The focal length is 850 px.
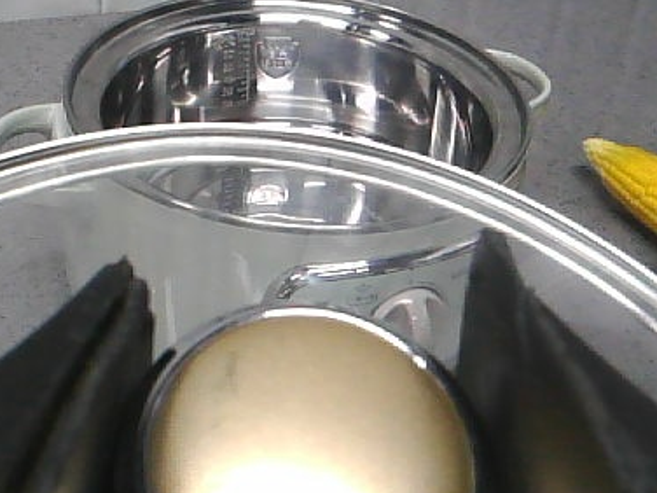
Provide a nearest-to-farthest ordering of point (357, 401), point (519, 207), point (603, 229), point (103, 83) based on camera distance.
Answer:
point (357, 401) → point (519, 207) → point (103, 83) → point (603, 229)

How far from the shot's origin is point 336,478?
9.4 centimetres

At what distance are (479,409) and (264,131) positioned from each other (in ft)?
0.334

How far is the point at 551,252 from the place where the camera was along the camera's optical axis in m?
0.185

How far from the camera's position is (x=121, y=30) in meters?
0.466

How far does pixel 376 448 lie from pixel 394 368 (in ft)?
0.034

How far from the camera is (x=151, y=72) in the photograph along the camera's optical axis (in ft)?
1.572

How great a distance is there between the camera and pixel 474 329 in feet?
0.389

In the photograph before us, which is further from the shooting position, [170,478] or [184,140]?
[184,140]

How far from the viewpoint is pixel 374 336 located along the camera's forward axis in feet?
0.347

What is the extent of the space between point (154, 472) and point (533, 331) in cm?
4.5

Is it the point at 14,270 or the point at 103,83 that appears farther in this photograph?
the point at 14,270

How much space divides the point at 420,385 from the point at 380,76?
43.2 cm

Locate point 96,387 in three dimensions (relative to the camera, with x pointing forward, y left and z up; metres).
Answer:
(0.094, 0.025, -0.015)

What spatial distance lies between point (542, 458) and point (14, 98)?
24.78 inches

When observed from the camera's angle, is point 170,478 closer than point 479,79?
Yes

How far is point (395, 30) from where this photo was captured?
506 mm

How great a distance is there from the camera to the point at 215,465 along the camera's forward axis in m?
0.094

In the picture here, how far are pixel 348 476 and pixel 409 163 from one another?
113mm

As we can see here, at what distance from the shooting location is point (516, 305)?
0.356 feet

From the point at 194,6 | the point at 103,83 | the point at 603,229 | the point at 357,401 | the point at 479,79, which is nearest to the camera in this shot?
the point at 357,401

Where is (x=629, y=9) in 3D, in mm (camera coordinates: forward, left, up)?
(906, -325, 255)

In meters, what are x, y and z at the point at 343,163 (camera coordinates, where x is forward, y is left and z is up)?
(0.198, -0.003, 0.019)
